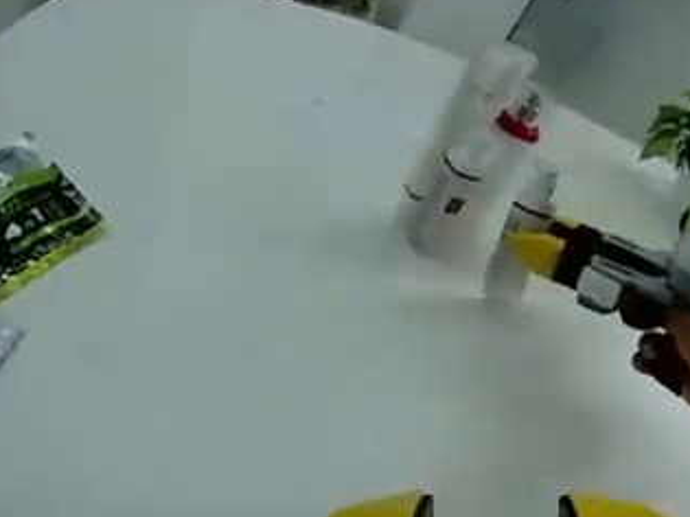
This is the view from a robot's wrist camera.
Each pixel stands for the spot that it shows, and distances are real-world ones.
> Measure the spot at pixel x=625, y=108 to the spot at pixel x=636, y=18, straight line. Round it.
approx. 0.67 meters
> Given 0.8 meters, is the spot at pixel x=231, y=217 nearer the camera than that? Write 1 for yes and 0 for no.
1
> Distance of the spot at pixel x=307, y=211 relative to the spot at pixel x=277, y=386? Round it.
approx. 0.17 meters
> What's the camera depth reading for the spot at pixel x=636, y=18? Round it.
approx. 2.29 meters
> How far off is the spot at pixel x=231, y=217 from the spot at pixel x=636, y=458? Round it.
approx. 0.37 meters
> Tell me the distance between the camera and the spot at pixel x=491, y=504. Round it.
approx. 0.23 meters
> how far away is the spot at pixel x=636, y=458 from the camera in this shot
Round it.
approx. 0.28 meters
